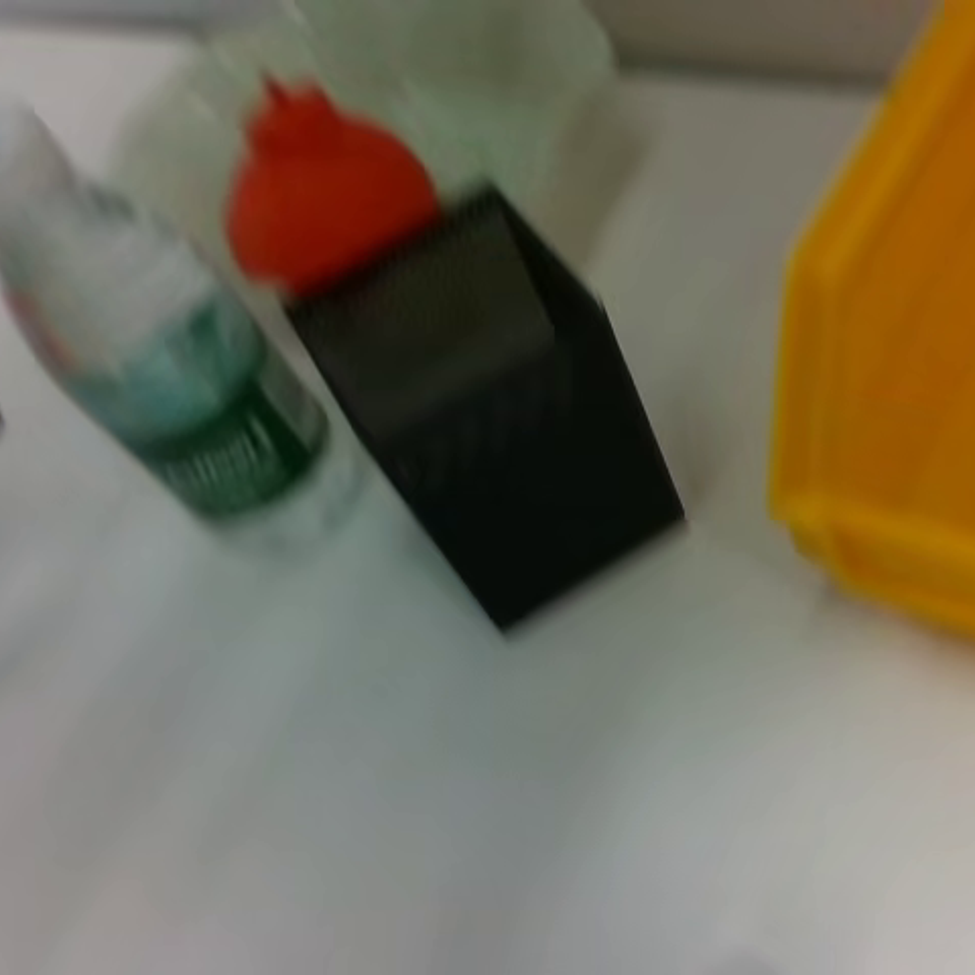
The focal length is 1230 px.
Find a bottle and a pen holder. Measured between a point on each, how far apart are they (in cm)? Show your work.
Bottle: at (151, 336), depth ≈ 35.6 cm
Pen holder: at (496, 435), depth ≈ 32.6 cm
Gap in the image plane ≈ 10.5 cm
Depth gap = 35.6 − 32.6 = 3.0 cm
Distance = √(gap in the image plane² + depth gap²) = √(10.5² + 3.0²) = 10.9 cm
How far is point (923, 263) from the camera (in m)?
0.34
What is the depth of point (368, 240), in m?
0.48
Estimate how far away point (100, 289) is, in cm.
34.5
